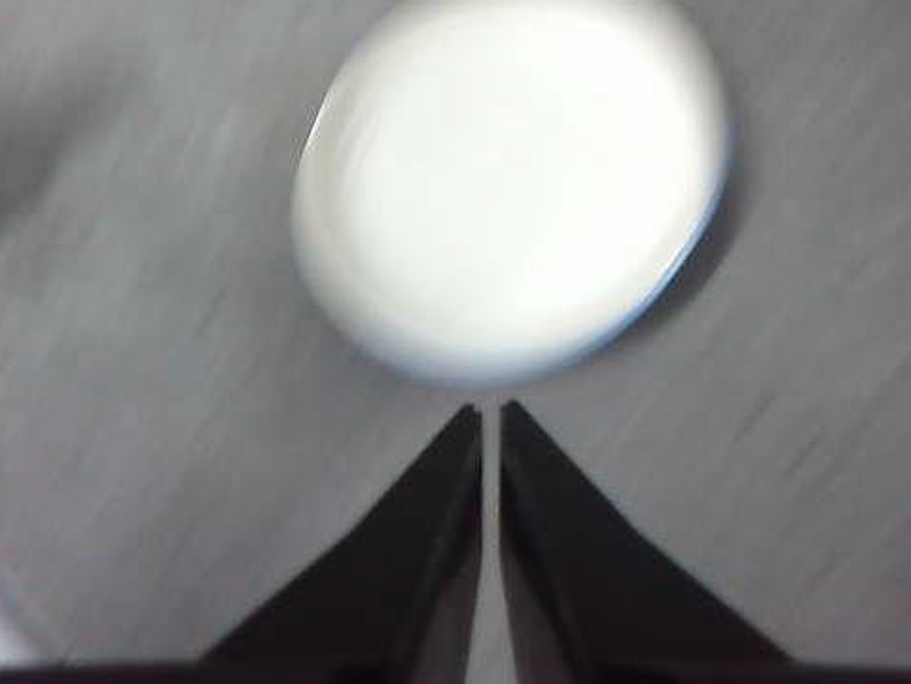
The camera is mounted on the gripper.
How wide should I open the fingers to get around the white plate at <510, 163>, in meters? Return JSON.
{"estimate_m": 0.260}
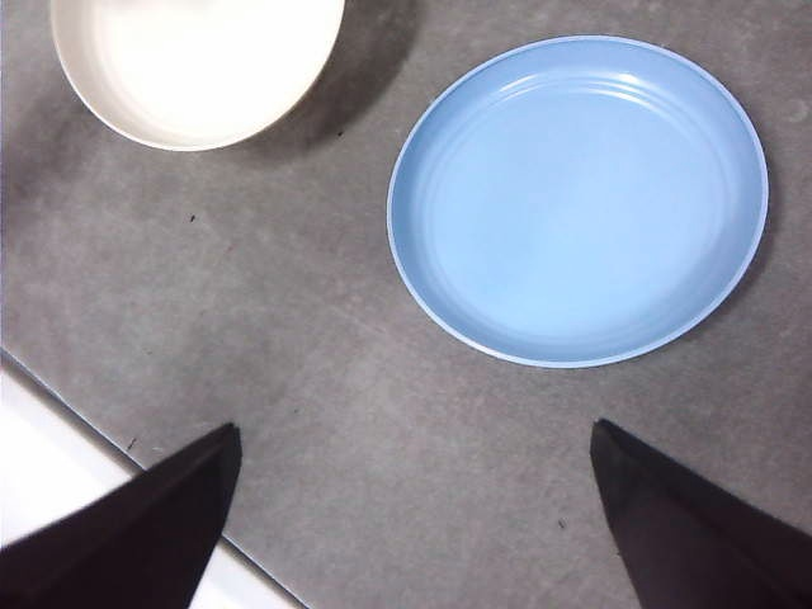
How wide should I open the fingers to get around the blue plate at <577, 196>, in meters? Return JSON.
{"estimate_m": 0.198}
